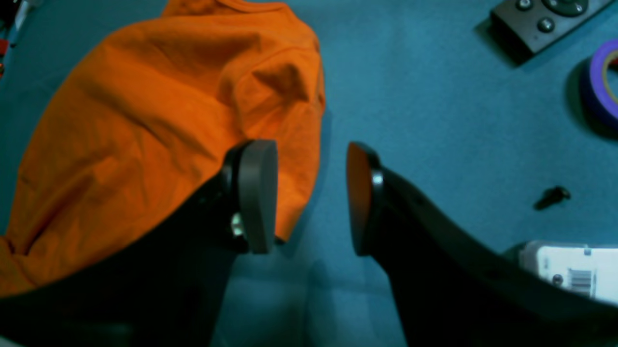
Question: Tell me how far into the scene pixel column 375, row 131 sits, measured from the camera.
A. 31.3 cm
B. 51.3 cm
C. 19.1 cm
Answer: C

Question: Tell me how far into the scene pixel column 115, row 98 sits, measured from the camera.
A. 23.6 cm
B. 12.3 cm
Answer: A

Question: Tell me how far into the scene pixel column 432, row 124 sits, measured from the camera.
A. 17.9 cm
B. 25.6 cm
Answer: A

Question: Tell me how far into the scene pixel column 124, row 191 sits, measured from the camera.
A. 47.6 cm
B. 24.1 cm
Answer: B

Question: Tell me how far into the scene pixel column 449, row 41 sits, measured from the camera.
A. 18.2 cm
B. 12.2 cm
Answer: A

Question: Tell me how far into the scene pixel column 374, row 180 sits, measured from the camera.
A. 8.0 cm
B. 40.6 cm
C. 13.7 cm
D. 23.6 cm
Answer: A

